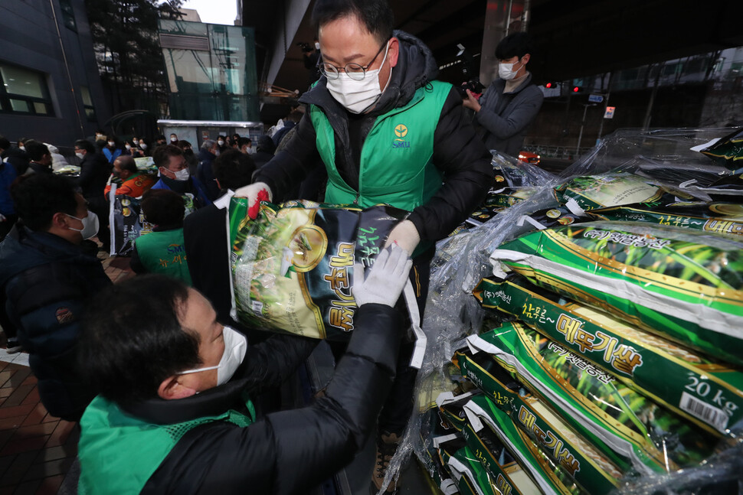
Query: how wide would u say the dark jacket with hood at pixel (355, 129) is
Give it in inches. No need to be exact.
Result: 23 in
Query: Find the true width of the white glove at pixel (382, 278). Give it in inches. No need to be exact.
Result: 5 in
Query: the depth at the dark jacket with hood at pixel (355, 129) (inches)? No need to be exact.
Result: 49 in
Query: Report the depth value at the white glove at pixel (382, 278). Give it in inches. No need to be exact.
Result: 37 in
